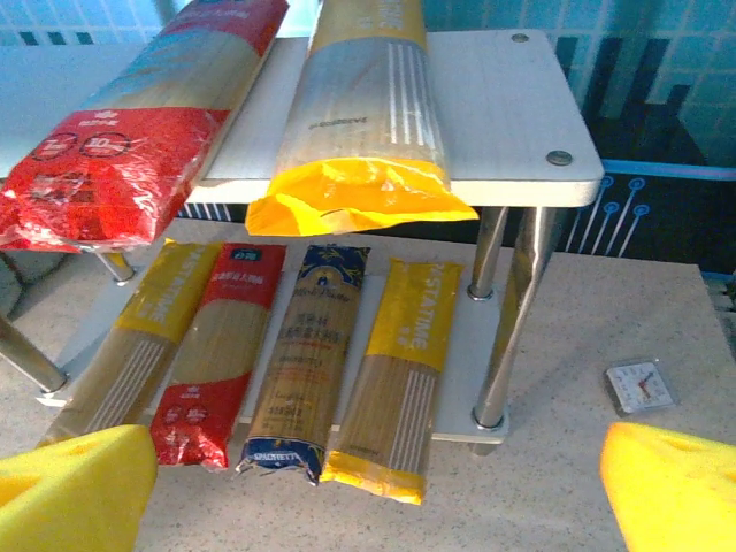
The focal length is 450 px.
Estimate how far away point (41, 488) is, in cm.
6.6
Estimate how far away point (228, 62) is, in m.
0.277
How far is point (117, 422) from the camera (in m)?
0.426
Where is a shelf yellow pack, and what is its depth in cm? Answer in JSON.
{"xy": [382, 449], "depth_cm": 39.3}
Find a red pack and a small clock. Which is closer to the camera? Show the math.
Red pack: pixel (198, 408), depth ≈ 41.6 cm
Small clock: pixel (637, 388), depth ≈ 48.8 cm
Depths: 41.6 < 48.8
Closer: red pack
